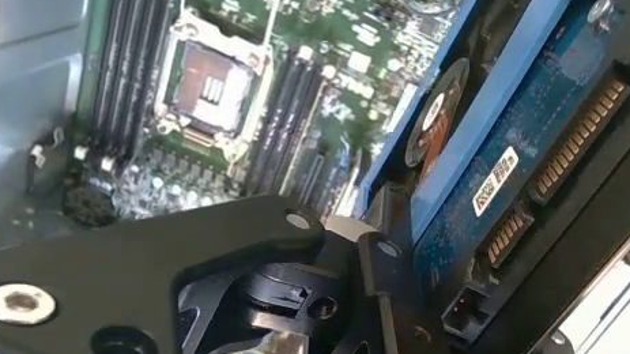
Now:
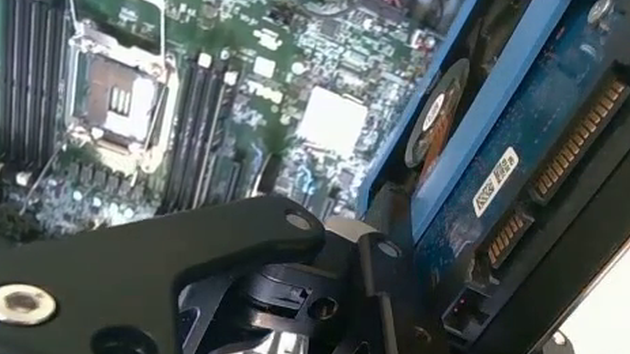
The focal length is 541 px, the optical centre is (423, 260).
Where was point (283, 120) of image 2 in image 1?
[371, 115]
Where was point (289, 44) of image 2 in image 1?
[386, 40]
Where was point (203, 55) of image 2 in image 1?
[304, 47]
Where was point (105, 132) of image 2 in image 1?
[192, 120]
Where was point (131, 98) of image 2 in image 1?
[223, 87]
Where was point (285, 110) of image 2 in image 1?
[374, 106]
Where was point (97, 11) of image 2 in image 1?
[200, 0]
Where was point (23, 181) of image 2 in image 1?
[108, 166]
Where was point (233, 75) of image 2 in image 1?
[332, 69]
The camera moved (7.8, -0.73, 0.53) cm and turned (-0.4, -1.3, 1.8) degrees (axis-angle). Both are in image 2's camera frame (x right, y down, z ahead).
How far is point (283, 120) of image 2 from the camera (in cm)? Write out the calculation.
In image 1: (371, 115)
Lens distortion: small
Without the rotation = (371, 115) rotated by (0.4, 1.3, -1.8) degrees = (379, 113)
Parallax in x = 379 - 283 = 96 px
Pixels from centre = 379 - 423 = -44 px
Depth = (focal length * move right - pixels from centre * move ahead) / parallax = (541 * 7.8 - (-44) * 0.53) / 96 = (4219.8 - (-23.32)) / 96 = 4243.12 / 96 = 44.2 cm
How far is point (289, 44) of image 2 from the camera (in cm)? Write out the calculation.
In image 1: (386, 40)
Lens distortion: small
Without the rotation = (386, 40) rotated by (0.4, 1.3, -1.8) degrees = (391, 37)
Parallax in x = 391 - 289 = 102 px
Pixels from centre = 391 - 423 = -32 px
Depth = (focal length * move right - pixels from centre * move ahead) / parallax = (541 * 7.8 - (-32) * 0.53) / 102 = (4219.8 - (-16.96)) / 102 = 4236.76 / 102 = 41.5 cm
